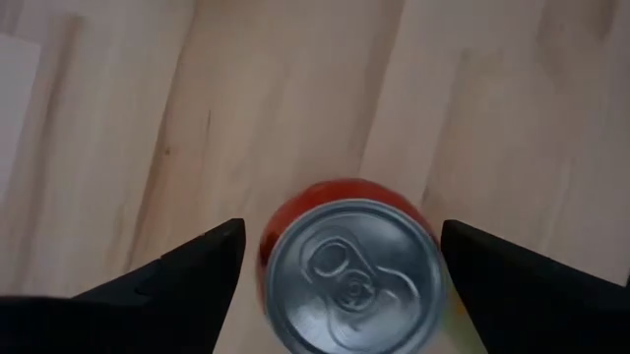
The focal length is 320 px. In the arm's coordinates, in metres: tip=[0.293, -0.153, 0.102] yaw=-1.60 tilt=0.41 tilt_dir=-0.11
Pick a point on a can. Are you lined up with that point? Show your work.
Can: pixel (352, 283)
Spot straight below the gripper: (346, 235)
Offset right in the image ≈ 0.001 m
Offset up in the image ≈ -0.014 m
Image right, in the arm's axes = (cos(yaw), sin(yaw)) = (cos(-1.60), sin(-1.60)) = (-0.029, -1.000)
Image up, in the arm's axes = (-sin(yaw), cos(yaw)) = (1.000, -0.029)
Move = offset right × image right + offset up × image up = 0.001 × (-0.029, -1.000) + (-0.014) × (1.000, -0.029) = (-0.014, -0.001) m
Goal = tip + move = (0.293, -0.153) + (-0.014, -0.001) = (0.279, -0.154) m
Distance to move = √((-0.014)² + (-0.001)²) = 0.014 m
Lined up (within 0.02 m)? 0.014 < 0.02, so yes
